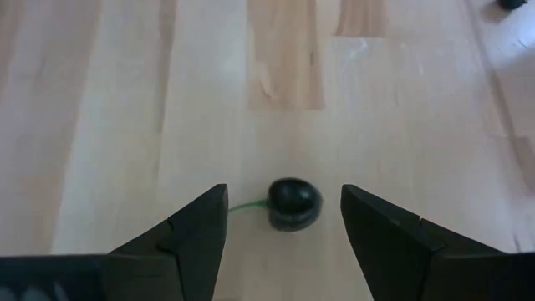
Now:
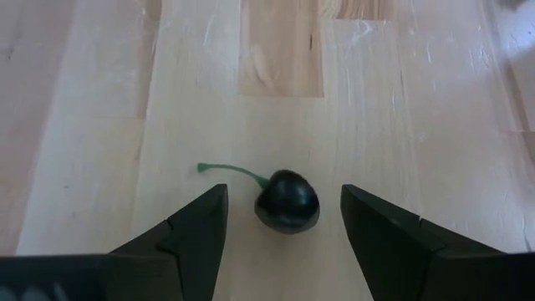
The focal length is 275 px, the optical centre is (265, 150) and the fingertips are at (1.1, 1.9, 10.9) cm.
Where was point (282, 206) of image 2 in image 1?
[287, 208]
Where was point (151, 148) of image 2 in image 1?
[168, 159]
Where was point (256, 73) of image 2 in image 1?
[261, 88]
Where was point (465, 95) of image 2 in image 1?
[455, 104]
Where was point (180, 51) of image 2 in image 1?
[192, 70]
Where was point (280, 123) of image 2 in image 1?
[285, 133]
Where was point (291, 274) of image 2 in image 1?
[295, 268]
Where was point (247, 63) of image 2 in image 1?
[253, 80]
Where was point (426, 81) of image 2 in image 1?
[419, 91]
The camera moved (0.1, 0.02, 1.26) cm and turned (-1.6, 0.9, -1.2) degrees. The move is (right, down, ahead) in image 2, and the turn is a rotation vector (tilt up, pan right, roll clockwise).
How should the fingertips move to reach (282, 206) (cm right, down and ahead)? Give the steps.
Match in image 1: (287, 208)
Lens distortion: small
With the camera's turn undone = (287, 208) rotated by (1.6, -0.9, 1.2) degrees = (281, 200)
Disparity in y = 200 - 206 = -6 px, too small to triangulate
Estimated depth ≈ 11.0 cm
Right of the camera = (x - centre x) × depth / focal length = (282 - 265) × 11.0 / 275 = 0.7 cm
Down from the camera = (y - centre y) × depth / focal length = (206 - 150) × 11.0 / 275 = 2.2 cm
From the fingertips = (right, down, depth) - fingertips = (0.7, 2.2, 11.0) - (1.1, 1.9, 10.9) = (-0.4, 0.3, 0.1) cm
Between the fingers? yes
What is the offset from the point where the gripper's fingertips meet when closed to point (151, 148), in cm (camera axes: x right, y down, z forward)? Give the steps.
Match in image 1: (168, 159)
Lens distortion: small
With the camera's turn undone = (168, 159) rotated by (1.6, -0.9, 1.2) degrees = (163, 149)
Disparity in x = 163 - 151 = 12 px
Pixels from centre = 163 - 265 = -102 px
Depth = (focal length × move right - pixels from centre × move ahead) / disparity = (275 × 0.1 - (-102) × 1.26) / 12 = (27.5 - (-128.52)) / 12 = 156.02 / 12 = 13.0 cm
Right of the camera = (x - centre x) × depth / focal length = (151 - 265) × 13.0 / 275 = -5.4 cm
Down from the camera = (y - centre y) × depth / focal length = (148 - 150) × 13.0 / 275 = -0.1 cm
From the fingertips = (right, down, depth) - fingertips = (-5.4, -0.1, 13.0) - (1.1, 1.9, 10.9) = (-6.5, -2.0, 2.1) cm
Between the fingers? no
